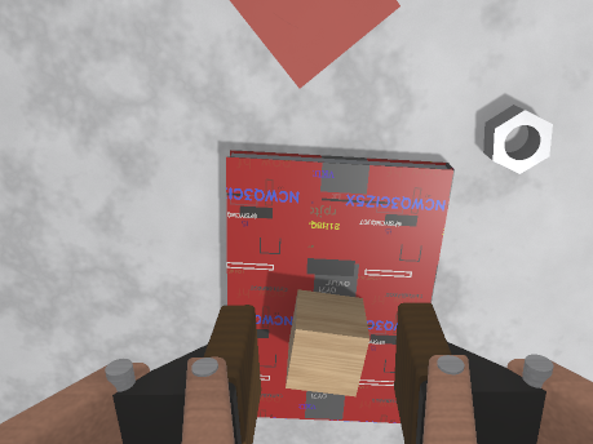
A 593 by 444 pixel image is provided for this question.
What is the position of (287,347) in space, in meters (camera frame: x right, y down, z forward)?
(-0.007, 0.102, 0.400)

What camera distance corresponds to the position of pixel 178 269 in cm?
39.5

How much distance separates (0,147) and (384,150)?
27.5cm

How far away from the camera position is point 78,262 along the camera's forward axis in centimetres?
39.5

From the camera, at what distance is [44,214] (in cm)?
38.0

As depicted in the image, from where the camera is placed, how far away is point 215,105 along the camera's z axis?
0.342m

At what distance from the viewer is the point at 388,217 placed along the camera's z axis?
352mm

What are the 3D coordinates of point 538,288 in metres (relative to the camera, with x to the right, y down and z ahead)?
(0.196, 0.054, 0.392)

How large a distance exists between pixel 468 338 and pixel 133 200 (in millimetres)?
294

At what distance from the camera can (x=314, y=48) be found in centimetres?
32.1

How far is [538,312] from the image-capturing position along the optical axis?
40.2 cm

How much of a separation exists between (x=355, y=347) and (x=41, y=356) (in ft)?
0.913

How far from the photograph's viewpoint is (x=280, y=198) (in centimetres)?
34.9
